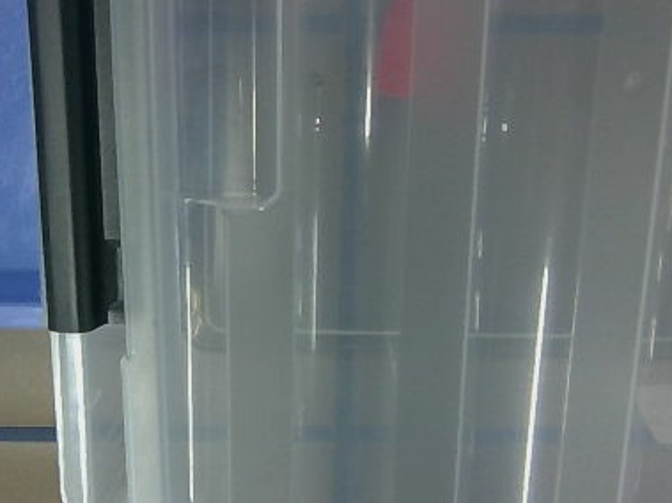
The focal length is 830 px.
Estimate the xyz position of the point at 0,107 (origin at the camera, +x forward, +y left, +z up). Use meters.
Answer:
(0.436, 0.181, 0.078)

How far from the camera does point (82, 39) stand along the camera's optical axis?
249 mm

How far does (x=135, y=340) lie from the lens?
0.290 m

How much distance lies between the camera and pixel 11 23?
0.424 m

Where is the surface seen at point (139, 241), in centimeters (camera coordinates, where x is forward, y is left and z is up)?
(27.7, 6.7, 0.3)

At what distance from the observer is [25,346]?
0.478 m

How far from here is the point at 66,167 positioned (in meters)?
0.259

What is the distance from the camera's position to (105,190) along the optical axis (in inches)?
10.67

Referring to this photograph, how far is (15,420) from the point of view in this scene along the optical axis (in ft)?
1.617

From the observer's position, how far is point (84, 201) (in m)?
0.268

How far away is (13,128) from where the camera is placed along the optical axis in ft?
1.444

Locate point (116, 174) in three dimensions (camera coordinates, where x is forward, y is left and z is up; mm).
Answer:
(270, 73, 26)
